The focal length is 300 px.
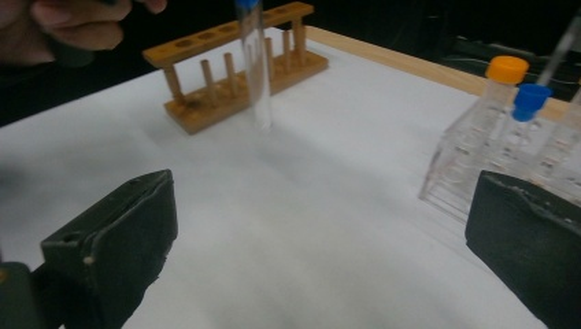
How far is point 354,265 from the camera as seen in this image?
0.747 ft

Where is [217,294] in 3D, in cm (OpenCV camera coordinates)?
(-5.3, 9.5, 21.6)

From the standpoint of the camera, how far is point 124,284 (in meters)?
0.07

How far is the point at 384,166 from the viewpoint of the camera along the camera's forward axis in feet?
0.99

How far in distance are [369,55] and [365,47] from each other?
39 millimetres

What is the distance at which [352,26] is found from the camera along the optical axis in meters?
1.53

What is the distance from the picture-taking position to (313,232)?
25.1 cm

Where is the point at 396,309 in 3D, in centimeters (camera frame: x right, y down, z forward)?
(7.3, 9.9, 20.2)

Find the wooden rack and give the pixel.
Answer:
[240, 76]

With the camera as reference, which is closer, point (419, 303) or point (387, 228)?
point (419, 303)

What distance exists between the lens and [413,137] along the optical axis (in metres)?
0.33

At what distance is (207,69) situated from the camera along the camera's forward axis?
1.112 feet

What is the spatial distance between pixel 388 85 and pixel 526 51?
6.359ft

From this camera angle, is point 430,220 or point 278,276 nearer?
point 278,276

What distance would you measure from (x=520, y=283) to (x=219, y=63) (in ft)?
1.62

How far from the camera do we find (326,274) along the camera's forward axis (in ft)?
0.73

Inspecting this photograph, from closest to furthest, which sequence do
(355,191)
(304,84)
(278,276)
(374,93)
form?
(278,276)
(355,191)
(374,93)
(304,84)

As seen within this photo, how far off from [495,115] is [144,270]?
0.26m
